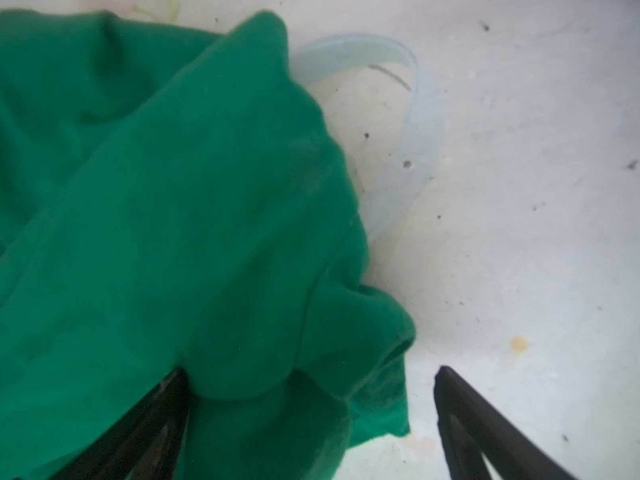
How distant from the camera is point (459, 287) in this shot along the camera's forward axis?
0.376 feet

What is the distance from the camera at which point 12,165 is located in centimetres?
10.9

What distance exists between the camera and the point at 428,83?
0.106 meters

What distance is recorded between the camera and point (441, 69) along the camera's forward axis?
10.5 centimetres

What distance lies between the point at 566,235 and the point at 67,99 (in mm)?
203

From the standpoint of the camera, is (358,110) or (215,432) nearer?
(215,432)

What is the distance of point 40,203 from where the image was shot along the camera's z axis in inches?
4.36

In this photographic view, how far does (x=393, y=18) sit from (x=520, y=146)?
6.8 centimetres

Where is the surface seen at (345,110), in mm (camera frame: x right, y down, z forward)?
(11, -52, 113)

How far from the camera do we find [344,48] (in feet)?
0.360

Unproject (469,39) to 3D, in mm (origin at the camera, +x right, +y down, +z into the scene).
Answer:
(57, -71, 102)

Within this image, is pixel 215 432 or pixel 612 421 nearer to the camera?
pixel 215 432

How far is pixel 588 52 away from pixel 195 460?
18.5 cm

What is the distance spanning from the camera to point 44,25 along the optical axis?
104mm

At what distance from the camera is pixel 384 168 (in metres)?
0.114

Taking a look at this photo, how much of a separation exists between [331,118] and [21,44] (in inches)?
4.94

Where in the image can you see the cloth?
(171, 232)
